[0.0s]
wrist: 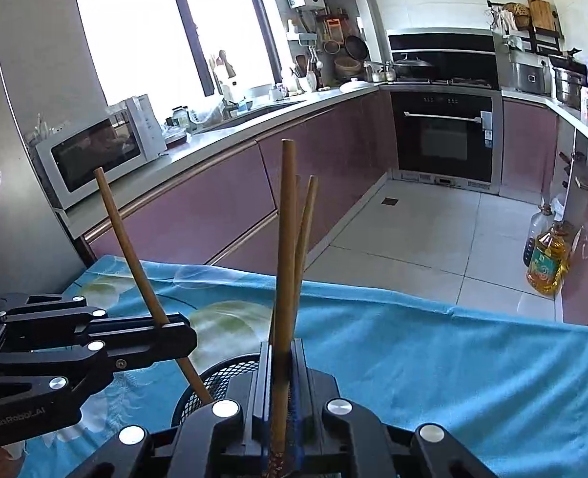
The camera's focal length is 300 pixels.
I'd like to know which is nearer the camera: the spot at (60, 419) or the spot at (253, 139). the spot at (60, 419)
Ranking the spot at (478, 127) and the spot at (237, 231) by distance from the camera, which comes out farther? the spot at (478, 127)
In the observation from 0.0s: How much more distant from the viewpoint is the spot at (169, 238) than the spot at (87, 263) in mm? 221 mm
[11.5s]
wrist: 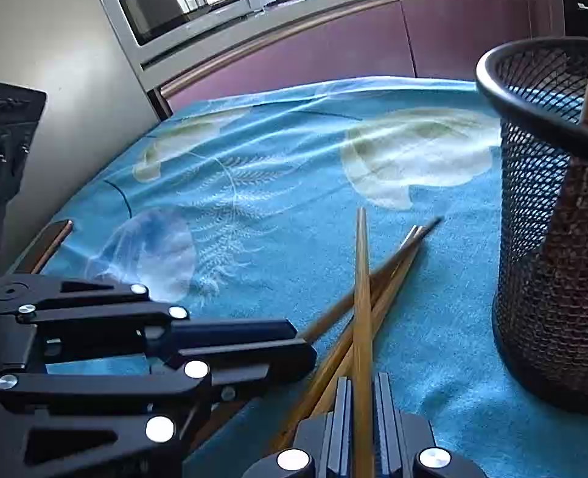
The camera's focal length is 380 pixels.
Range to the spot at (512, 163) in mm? 82 mm
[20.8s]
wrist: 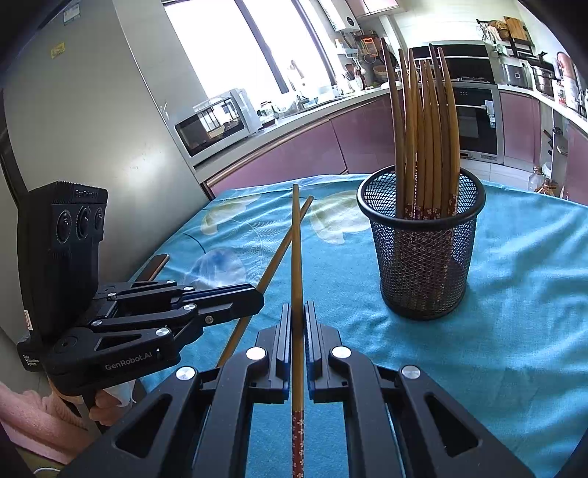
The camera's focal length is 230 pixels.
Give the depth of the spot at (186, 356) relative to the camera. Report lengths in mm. 220 mm
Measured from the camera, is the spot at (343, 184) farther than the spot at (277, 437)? yes
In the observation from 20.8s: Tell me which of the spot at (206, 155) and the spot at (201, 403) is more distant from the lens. the spot at (206, 155)
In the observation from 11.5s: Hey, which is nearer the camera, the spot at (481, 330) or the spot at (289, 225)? the spot at (481, 330)
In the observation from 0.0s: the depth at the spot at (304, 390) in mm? 83 mm
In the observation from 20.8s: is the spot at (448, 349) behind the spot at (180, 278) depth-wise no
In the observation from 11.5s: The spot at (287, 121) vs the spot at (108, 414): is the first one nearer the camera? no
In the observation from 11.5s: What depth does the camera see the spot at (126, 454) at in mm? 71 mm
